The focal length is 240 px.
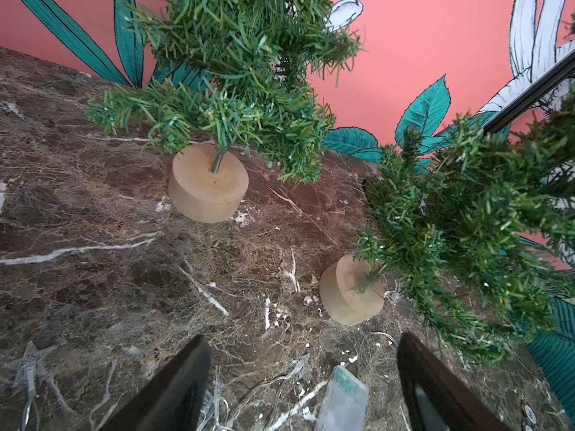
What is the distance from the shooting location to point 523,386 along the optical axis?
1.609 ft

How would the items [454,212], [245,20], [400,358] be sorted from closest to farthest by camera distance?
[400,358] → [245,20] → [454,212]

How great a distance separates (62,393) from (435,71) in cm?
80.4

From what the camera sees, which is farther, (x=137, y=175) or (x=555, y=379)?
(x=555, y=379)

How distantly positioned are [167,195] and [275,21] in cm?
27.2

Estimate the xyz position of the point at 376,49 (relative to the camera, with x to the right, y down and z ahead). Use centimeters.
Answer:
(19.2, -33.2, 49.7)

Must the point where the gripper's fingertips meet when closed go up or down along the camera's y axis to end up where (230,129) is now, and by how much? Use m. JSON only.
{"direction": "up", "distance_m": 0.111}

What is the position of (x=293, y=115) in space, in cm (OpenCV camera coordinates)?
(0.6, -8.5, 21.7)

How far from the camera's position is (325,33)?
0.184m

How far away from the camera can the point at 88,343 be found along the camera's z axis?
24.4cm

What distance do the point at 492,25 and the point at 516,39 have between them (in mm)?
94

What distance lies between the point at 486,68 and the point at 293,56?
0.667m

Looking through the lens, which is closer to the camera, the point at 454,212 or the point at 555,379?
the point at 454,212

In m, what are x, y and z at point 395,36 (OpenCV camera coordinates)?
(0.227, -0.351, 0.484)

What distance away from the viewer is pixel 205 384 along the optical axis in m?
0.096

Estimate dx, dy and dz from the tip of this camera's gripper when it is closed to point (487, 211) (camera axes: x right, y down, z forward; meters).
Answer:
(0.141, -0.051, 0.072)

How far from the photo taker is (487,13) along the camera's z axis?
47.8 centimetres

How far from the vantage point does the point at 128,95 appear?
0.695 feet

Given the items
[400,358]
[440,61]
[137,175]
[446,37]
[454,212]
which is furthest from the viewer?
[440,61]

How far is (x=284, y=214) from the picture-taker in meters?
0.447

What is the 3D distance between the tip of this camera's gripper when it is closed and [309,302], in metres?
0.288

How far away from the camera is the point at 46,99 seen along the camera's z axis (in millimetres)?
358

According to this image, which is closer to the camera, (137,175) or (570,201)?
(570,201)

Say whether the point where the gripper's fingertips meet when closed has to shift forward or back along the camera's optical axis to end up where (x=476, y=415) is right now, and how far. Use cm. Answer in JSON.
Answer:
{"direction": "back", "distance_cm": 4.0}

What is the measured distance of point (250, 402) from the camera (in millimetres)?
275

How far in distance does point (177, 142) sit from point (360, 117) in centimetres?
55.6

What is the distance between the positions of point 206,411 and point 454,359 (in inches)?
17.52
